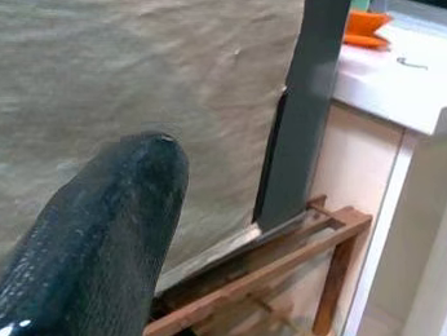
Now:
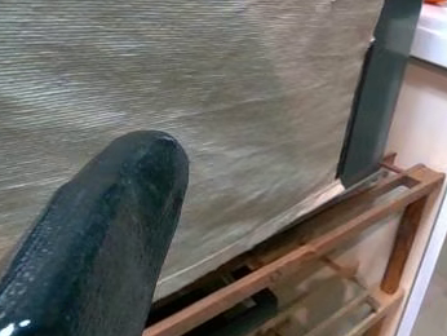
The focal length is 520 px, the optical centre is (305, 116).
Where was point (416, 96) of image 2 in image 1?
[343, 139]
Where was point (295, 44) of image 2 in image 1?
[196, 95]
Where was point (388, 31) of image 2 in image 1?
[306, 79]
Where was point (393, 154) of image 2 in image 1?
[323, 196]
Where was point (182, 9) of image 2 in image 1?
[68, 65]
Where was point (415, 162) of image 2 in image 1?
[344, 204]
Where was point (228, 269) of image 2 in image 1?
hidden
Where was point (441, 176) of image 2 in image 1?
[368, 218]
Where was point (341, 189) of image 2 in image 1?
[257, 234]
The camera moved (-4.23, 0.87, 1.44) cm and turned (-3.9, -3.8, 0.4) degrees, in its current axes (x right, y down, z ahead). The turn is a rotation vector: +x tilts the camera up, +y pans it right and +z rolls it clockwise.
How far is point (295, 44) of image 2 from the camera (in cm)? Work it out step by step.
In image 1: (196, 95)
Lens distortion: small
With the camera's turn undone = (196, 95) rotated by (3.9, 3.8, -0.4) degrees = (231, 60)
Shift in x = 231 - 295 = -64 px
Pixels from centre = 231 - 305 = -74 px
Depth = (focal length · move right - pixels from centre · move ahead) / shift = (520 · (-4.23) - (-74) · 1.44) / (-64) = (-2199.6 - (-106.56)) / (-64) = -2093.04 / (-64) = 32.7 cm
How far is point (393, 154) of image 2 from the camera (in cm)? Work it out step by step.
In image 1: (323, 196)
Lens distortion: small
With the camera's turn undone = (323, 196) rotated by (3.9, 3.8, -0.4) degrees = (358, 160)
Shift in x = 358 - 393 = -35 px
Pixels from centre = 358 - 305 = 53 px
Depth = (focal length · move right - pixels from centre · move ahead) / shift = (520 · (-4.23) - 53 · 1.44) / (-35) = (-2199.6 - 76.32) / (-35) = -2275.92 / (-35) = 65.0 cm
